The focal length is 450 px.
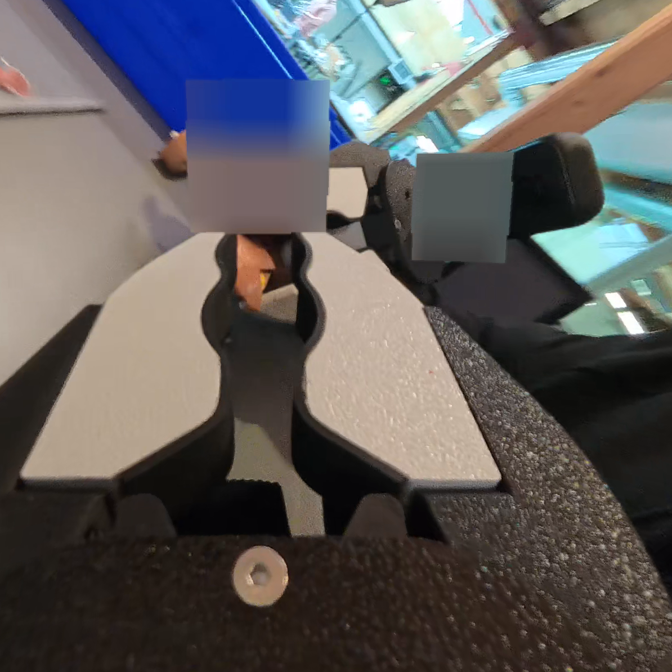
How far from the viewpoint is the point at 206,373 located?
78mm

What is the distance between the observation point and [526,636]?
2.11 inches

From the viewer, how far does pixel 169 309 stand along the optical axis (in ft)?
0.288

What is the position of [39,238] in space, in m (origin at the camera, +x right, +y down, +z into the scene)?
(-0.124, -0.041, 0.166)

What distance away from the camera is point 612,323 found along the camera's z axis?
4.352m

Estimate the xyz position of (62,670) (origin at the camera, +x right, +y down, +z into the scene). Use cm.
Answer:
(-2.6, 3.1, 4.4)

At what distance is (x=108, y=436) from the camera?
0.217 ft

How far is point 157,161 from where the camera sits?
0.289 metres

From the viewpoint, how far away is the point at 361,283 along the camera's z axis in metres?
0.102

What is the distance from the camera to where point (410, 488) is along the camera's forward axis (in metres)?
0.068

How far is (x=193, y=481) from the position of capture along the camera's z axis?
73 mm

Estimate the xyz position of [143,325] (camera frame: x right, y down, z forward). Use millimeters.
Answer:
(-38, -3, 84)
